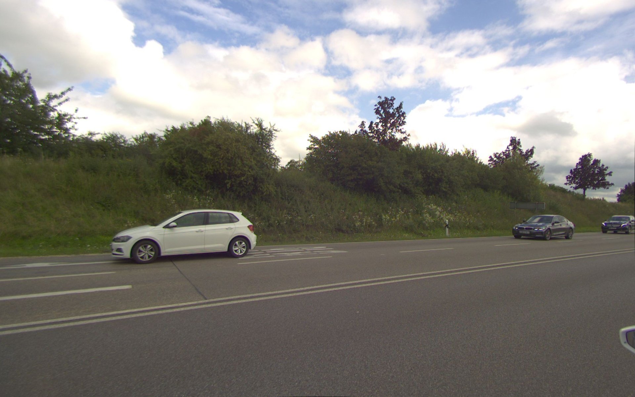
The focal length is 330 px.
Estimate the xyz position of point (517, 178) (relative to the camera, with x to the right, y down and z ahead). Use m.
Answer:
(20.59, -2.29, 33.90)

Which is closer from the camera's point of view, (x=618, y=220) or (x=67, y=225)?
(x=67, y=225)

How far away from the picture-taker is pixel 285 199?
64.7 ft

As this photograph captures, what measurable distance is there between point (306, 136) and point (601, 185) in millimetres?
46359

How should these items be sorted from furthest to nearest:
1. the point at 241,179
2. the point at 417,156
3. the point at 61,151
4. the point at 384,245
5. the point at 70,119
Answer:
1. the point at 417,156
2. the point at 70,119
3. the point at 61,151
4. the point at 241,179
5. the point at 384,245

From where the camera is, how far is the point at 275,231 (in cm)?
1696

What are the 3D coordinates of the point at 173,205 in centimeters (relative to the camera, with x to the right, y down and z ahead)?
(-718, 20, 1594)

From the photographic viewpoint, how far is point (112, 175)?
16490 mm

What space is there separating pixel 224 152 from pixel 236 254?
8577 millimetres

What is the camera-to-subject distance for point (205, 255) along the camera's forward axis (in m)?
9.72

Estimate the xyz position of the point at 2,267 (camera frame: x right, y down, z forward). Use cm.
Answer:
(-740, 149, 760)

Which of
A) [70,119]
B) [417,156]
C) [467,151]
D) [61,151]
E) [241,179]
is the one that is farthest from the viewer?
[467,151]

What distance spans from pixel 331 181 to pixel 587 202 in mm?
42999

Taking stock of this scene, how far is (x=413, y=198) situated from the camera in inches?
989

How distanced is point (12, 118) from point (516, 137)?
145 ft

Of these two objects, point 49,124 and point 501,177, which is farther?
point 501,177

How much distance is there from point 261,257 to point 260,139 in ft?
36.5

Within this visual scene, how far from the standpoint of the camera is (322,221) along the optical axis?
62.6 ft

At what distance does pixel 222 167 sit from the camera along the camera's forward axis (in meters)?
17.5

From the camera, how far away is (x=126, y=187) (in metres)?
16.4

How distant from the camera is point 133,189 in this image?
16323mm

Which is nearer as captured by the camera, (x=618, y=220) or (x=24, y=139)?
(x=24, y=139)

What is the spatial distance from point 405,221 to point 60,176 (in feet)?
63.3
